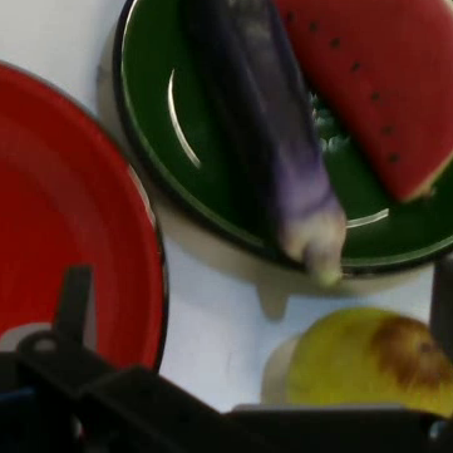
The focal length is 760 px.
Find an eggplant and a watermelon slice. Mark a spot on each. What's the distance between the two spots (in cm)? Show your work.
Eggplant: pixel (235, 29), depth ≈ 40.9 cm
Watermelon slice: pixel (383, 42), depth ≈ 41.2 cm
Difference in the image plane ≈ 8.0 cm
Depth difference = 41.2 − 40.9 = 0.3 cm
Total distance = √(difference in the image plane² + depth difference²) = √(8.0² + 0.3²) = 8.0 cm
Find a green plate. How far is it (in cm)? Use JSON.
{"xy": [165, 111], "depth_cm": 42.2}
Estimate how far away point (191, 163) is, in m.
0.410
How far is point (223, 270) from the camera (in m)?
0.385
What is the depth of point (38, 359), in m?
0.124
